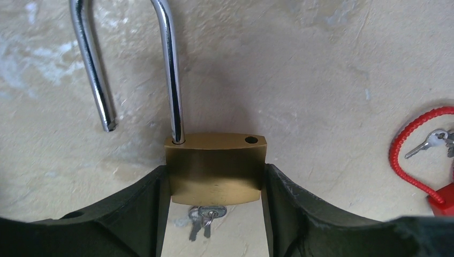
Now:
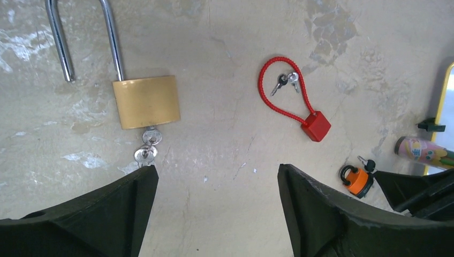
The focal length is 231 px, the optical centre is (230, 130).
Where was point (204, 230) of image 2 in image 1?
out of view
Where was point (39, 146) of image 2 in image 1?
[74, 189]
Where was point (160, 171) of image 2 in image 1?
[219, 227]
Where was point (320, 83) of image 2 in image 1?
out of view
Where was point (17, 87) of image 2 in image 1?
[45, 119]
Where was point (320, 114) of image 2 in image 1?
out of view
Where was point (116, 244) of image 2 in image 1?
on the gripper
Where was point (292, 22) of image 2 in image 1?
out of view
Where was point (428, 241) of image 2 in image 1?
on the gripper
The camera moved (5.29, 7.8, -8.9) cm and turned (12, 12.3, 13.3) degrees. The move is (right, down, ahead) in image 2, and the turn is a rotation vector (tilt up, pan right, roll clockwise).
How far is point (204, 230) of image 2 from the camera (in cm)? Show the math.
Match in image 1: out of view, so can't triangulate
Depth by eye ≈ 30.6 cm
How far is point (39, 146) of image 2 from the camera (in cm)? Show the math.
Match in image 1: (74, 189)
Lens distortion: small
Without the rotation = (74, 189) rotated by (-12, -12.3, -13.3) degrees = (-5, 317)
Parallax in y = 317 − 146 = 171 px
Pixels from centre = 317 − 130 = 187 px
Depth = (focal length × move down − pixels from centre × move ahead) ÷ parallax = (231 × 7.8 − 187 × (-8.9)) ÷ 171 = (1801.8 − (-1664.3)) ÷ 171 = 3466.1 ÷ 171 = 20.3 cm
